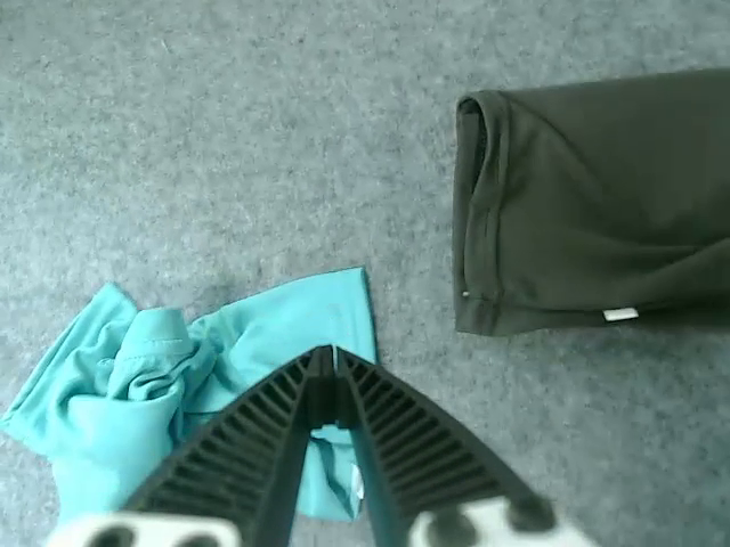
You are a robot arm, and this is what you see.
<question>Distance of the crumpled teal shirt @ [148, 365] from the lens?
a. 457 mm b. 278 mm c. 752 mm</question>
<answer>b</answer>
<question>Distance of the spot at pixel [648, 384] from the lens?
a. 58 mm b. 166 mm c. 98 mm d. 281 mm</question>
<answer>d</answer>
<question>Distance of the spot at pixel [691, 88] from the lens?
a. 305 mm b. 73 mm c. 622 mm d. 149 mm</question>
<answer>a</answer>
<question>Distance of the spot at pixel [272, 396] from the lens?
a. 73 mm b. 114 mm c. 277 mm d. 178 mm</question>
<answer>b</answer>
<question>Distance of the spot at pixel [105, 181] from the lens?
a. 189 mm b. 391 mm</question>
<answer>b</answer>
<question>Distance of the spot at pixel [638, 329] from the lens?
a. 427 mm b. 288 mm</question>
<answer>b</answer>
